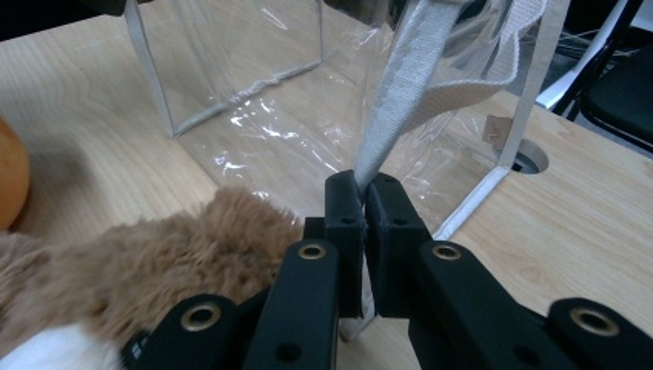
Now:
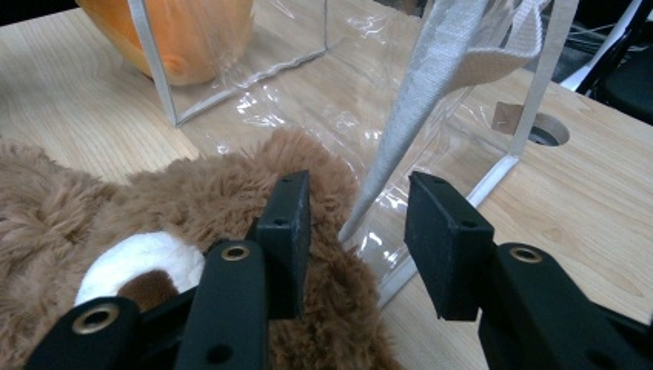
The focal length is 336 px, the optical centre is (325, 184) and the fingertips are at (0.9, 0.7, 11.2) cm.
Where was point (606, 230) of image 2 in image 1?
[585, 267]
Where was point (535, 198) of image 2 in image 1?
[512, 232]
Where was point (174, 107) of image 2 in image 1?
[171, 118]
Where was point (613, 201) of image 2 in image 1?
[593, 234]
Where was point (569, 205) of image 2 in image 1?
[548, 241]
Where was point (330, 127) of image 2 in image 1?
[322, 137]
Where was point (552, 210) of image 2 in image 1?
[530, 246]
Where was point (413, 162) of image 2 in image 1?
[406, 173]
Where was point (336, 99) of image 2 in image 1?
[330, 110]
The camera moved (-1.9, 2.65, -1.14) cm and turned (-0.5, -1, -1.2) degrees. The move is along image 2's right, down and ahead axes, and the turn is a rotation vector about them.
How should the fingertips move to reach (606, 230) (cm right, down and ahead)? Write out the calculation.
Match in image 1: (585, 267)
Lens distortion: small
Corrected for the turn = (585, 267) rotated by (0.5, 1, 1.2) degrees = (592, 271)
Shift in y = 271 - 230 = 41 px
Pixels from centre = 271 - 184 = 87 px
Depth = (focal length * move down - pixels from centre * move ahead) / shift = (336 * 2.65 - 87 * (-1.14)) / 41 = (890.4 - (-99.18)) / 41 = 989.58 / 41 = 24.1 cm
Right of the camera = (x - centre x) * depth / focal length = (606 - 325) * 24.1 / 336 = 20.2 cm
Down from the camera = (y - centre y) * depth / focal length = (230 - 184) * 24.1 / 336 = 3.3 cm
From the fingertips = (right, down, depth) - fingertips = (20.2, 3.3, 24.1) - (0.9, 0.7, 11.2) = (19.3, 2.6, 12.9) cm
Between the fingers? no
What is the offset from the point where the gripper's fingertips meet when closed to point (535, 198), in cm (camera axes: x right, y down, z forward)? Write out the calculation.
Match in image 1: (512, 232)
Lens distortion: small
Corrected for the turn = (512, 232) rotated by (0.5, 1, 1.2) degrees = (518, 233)
Shift in y = 233 - 198 = 35 px
Pixels from centre = 233 - 184 = 49 px
Depth = (focal length * move down - pixels from centre * move ahead) / shift = (336 * 2.65 - 49 * (-1.14)) / 35 = (890.4 - (-55.86)) / 35 = 946.26 / 35 = 27.0 cm
Right of the camera = (x - centre x) * depth / focal length = (535 - 325) * 27.0 / 336 = 16.9 cm
Down from the camera = (y - centre y) * depth / focal length = (198 - 184) * 27.0 / 336 = 1.1 cm
From the fingertips = (right, down, depth) - fingertips = (16.9, 1.1, 27.0) - (0.9, 0.7, 11.2) = (16.0, 0.4, 15.8) cm
Between the fingers? no
